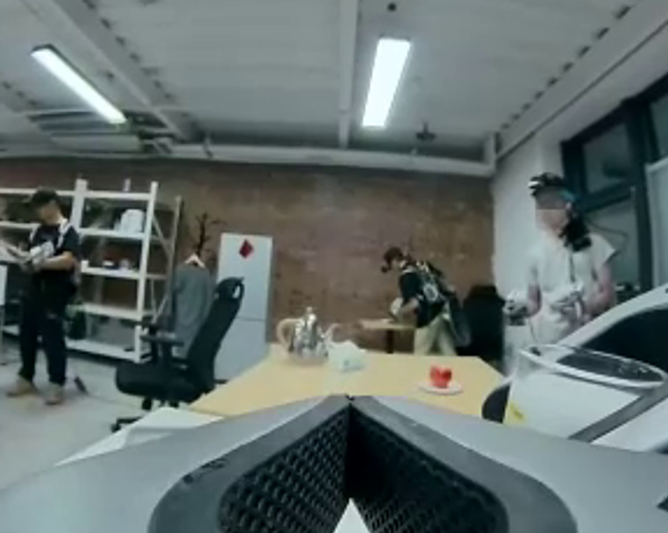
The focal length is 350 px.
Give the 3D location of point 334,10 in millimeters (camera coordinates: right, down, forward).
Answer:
(-9, -1676, 1957)

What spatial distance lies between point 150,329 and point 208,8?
2.235 m

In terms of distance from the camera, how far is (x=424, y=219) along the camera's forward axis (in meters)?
4.071

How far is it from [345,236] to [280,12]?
250.6 cm

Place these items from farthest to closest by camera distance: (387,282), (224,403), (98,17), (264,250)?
1. (387,282)
2. (264,250)
3. (98,17)
4. (224,403)

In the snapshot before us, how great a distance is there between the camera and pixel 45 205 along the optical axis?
2247 millimetres

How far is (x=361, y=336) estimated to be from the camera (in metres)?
3.948

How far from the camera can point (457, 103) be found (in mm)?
3071

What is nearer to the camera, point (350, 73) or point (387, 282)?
point (350, 73)

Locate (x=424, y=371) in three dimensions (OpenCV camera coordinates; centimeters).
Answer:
(38.0, 44.8, 145.4)

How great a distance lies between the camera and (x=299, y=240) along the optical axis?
4.043 m

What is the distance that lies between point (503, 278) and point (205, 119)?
12.814 ft

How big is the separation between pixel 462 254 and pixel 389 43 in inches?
111.01

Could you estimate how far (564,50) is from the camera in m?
2.025

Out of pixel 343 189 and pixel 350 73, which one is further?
pixel 343 189

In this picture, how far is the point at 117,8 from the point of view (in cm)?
187.8

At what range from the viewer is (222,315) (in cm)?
221.4

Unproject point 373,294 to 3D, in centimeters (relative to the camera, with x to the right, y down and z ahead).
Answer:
(45.2, 32.4, 402.7)

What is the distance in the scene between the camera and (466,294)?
403.8 centimetres

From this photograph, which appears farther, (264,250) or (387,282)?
(387,282)

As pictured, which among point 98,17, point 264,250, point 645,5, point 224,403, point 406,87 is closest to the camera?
point 224,403

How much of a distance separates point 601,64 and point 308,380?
2.767 metres

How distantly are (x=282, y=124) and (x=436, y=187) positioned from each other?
6.513 feet
